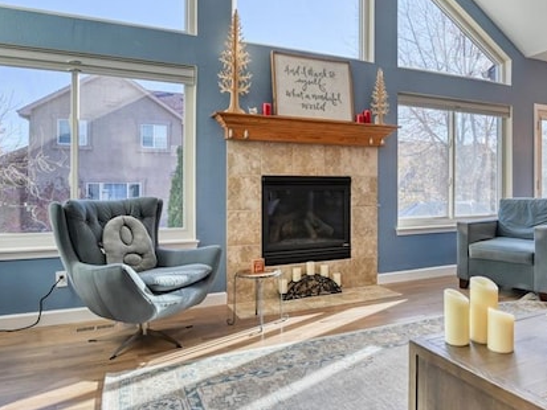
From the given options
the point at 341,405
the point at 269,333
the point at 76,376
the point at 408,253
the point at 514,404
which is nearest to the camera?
the point at 514,404

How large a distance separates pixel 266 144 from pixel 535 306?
2660mm

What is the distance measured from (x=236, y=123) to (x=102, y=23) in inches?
49.2

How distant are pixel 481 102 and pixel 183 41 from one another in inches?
132

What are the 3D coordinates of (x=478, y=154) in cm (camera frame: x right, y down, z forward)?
(246, -61, 479)

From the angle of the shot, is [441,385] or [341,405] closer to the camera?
[441,385]

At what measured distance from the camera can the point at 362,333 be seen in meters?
2.84

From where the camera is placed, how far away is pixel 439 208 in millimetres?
4620

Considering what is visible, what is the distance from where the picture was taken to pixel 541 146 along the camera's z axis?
5001 millimetres

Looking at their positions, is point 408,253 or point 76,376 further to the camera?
point 408,253

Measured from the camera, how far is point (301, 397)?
2065 mm

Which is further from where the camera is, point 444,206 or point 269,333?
point 444,206

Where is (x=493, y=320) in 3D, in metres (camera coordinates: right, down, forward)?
(0.75, 0.40, 1.39)

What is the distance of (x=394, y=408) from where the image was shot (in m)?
1.91

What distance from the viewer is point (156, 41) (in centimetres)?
359

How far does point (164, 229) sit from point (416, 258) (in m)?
2.56

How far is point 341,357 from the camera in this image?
248 cm

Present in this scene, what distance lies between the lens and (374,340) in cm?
272

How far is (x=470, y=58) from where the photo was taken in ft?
15.7

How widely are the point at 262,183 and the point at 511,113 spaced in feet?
10.8

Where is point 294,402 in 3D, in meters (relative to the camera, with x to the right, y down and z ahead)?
(0.11, 0.91, 2.02)

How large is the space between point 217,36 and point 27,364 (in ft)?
9.01

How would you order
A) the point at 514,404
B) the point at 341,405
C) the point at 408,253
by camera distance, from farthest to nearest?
the point at 408,253
the point at 341,405
the point at 514,404
